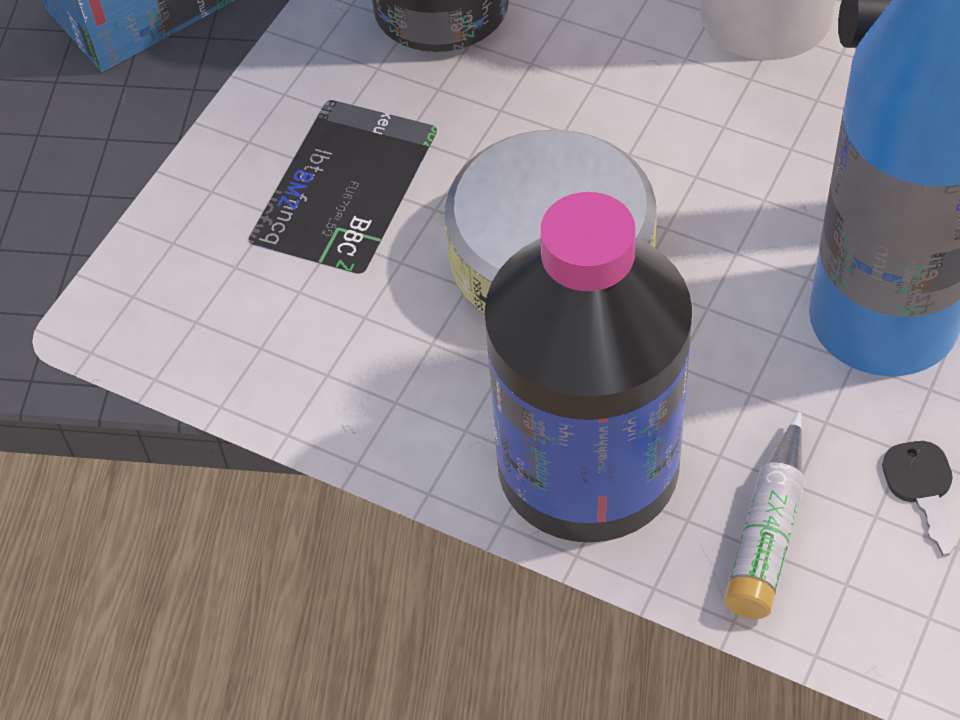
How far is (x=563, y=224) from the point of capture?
0.55 meters

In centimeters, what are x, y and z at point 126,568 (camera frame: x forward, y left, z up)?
(135.9, 27.6, -16.3)

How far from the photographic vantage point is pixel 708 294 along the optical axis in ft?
2.32

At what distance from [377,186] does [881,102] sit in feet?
0.82

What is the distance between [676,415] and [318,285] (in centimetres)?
18.5

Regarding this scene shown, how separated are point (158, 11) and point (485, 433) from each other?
0.873ft

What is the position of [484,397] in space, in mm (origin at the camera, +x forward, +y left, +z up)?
(685, -2, -15)

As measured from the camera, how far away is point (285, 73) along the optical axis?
790 mm

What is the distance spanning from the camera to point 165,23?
0.80m

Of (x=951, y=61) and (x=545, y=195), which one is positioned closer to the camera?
(x=951, y=61)

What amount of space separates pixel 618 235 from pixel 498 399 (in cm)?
8.6

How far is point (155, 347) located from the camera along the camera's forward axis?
2.320 feet

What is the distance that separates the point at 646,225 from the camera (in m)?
0.69

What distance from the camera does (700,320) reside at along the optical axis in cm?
70.1

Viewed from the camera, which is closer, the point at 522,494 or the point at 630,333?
the point at 630,333

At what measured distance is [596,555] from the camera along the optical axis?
643mm

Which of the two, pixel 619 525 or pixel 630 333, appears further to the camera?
pixel 619 525
